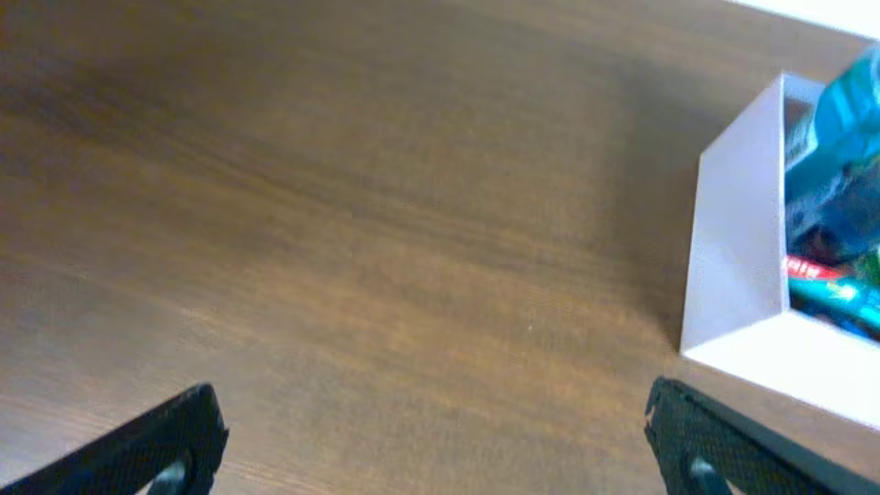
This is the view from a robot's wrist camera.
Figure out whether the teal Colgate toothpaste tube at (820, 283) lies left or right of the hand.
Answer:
Looks like right.
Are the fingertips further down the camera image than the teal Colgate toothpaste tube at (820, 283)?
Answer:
Yes.
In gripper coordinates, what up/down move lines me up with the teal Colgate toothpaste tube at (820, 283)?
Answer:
It's 8.8 centimeters down.
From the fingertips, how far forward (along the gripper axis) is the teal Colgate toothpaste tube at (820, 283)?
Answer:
20.0 centimeters along the approach axis.
